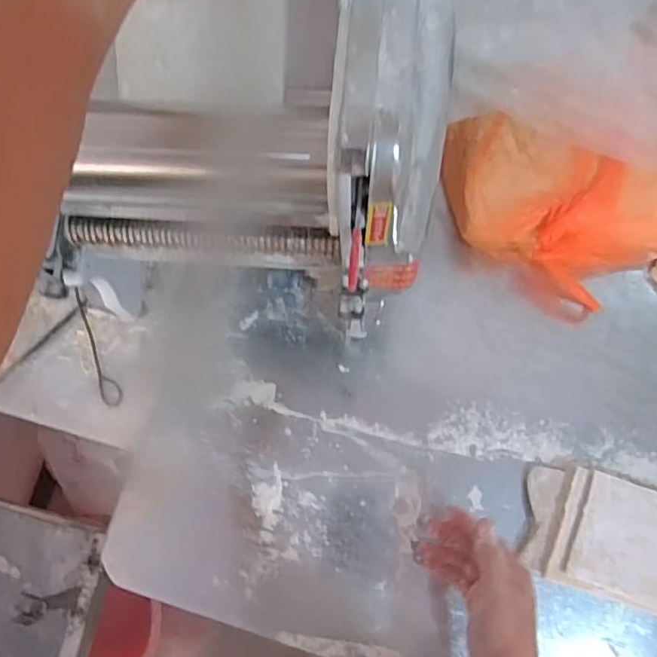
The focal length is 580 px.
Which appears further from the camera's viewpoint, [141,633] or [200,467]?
[141,633]

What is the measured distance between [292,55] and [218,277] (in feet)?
1.14

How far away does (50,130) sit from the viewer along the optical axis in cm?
26.4

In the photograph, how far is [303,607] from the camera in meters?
0.61

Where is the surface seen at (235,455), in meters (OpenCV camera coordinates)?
(-0.112, 0.154, 0.665)

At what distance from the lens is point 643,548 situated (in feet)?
1.94

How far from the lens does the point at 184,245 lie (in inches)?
21.33

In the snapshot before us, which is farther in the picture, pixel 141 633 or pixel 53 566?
pixel 141 633

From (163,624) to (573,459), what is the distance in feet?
3.22

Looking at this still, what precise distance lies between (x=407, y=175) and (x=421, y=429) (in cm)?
36.4

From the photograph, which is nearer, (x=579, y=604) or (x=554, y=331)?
(x=579, y=604)

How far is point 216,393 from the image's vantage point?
0.69 metres

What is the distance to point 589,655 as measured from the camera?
606 mm

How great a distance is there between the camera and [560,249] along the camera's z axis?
0.69 meters

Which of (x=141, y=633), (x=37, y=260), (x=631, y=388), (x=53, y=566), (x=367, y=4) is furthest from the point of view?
(x=141, y=633)

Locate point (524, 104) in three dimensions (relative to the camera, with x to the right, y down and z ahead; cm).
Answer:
(18.9, -21.0, 63.0)

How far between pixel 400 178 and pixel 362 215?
0.04 metres

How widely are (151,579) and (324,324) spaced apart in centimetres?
36.4

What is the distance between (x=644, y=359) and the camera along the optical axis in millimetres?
711

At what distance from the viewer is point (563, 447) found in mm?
673

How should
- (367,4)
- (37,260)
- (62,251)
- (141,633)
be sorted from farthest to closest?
1. (141,633)
2. (62,251)
3. (367,4)
4. (37,260)

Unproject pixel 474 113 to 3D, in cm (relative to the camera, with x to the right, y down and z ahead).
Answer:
(15.8, -22.8, 70.9)

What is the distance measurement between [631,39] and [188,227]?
45.6cm
